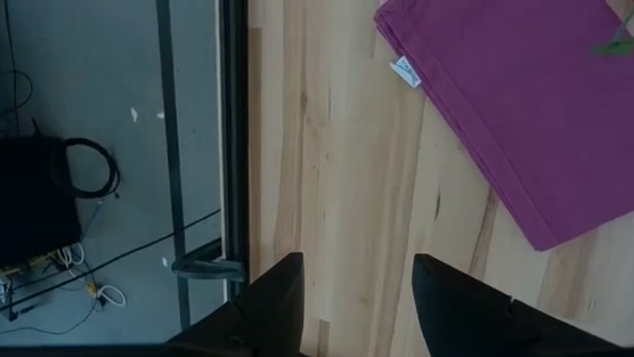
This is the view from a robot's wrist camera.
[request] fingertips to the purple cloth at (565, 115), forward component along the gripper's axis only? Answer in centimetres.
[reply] approx. 16.8 cm
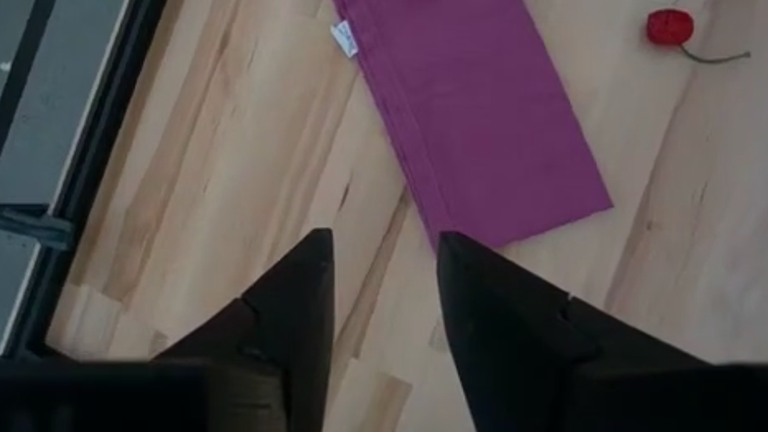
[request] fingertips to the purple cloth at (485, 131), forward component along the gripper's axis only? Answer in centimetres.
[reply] approx. 25.1 cm
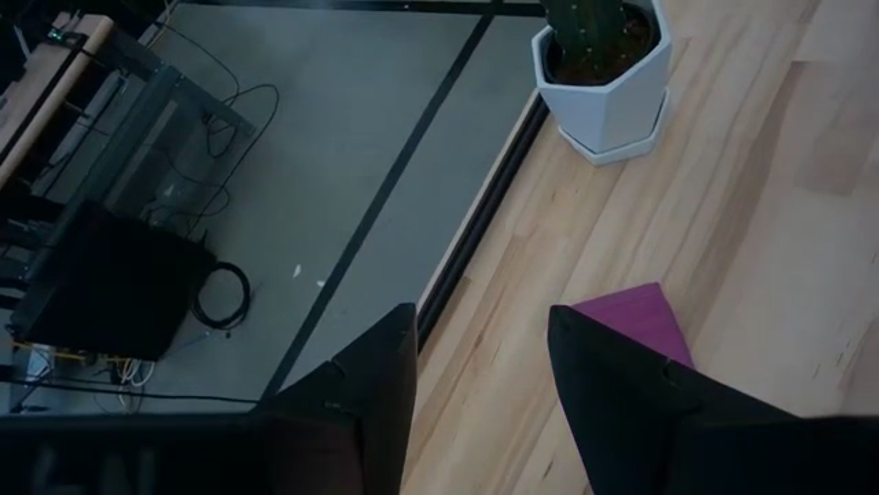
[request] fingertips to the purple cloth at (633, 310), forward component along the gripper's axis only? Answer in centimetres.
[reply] approx. 31.8 cm
